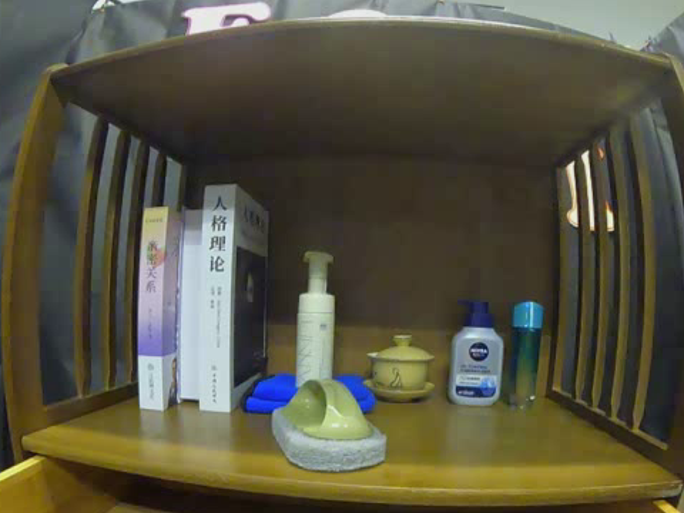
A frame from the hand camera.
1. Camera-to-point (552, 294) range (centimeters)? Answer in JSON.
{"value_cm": 60.1}
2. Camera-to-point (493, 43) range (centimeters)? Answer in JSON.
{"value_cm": 32.8}
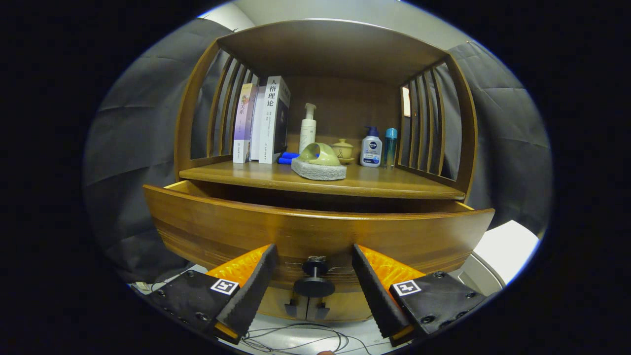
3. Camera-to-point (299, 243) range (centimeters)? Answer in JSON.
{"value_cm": 14.2}
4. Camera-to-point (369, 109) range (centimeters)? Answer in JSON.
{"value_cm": 49.4}
